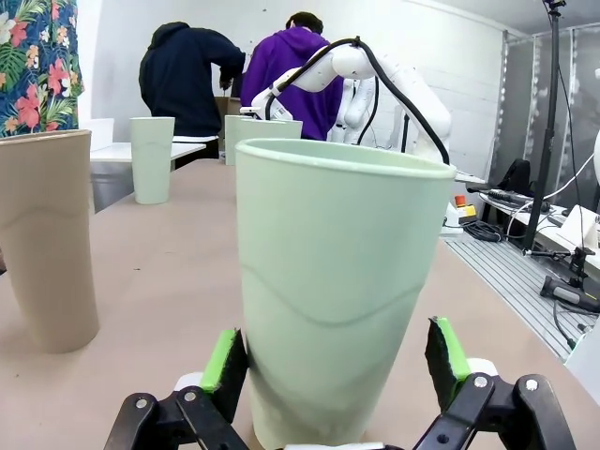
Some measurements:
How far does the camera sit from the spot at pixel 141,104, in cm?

232.3 cm

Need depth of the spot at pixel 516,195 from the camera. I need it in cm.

122.9 cm

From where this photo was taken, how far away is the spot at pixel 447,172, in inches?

4.2 in

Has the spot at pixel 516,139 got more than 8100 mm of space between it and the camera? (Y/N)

N

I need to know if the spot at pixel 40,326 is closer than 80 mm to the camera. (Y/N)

N

